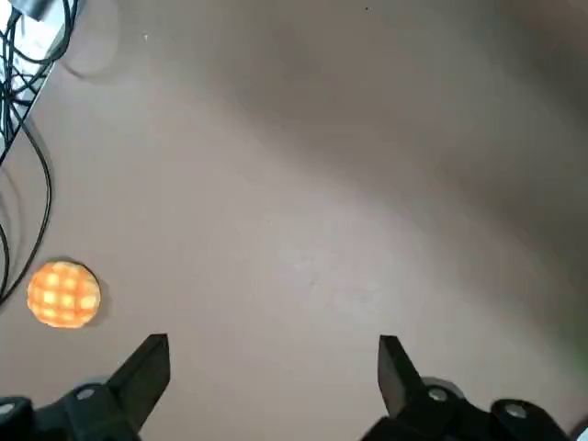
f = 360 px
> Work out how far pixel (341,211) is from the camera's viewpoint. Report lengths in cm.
49.7 centimeters.
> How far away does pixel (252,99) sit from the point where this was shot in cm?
47.0 centimeters.
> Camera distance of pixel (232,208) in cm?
50.0 centimeters.
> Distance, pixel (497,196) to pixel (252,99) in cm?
35.9 centimeters.
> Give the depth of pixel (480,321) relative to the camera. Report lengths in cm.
52.5 centimeters.
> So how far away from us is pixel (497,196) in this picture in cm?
48.8 centimeters.
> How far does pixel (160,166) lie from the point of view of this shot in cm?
49.1 centimeters.
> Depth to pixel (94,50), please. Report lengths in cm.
46.2 centimeters.
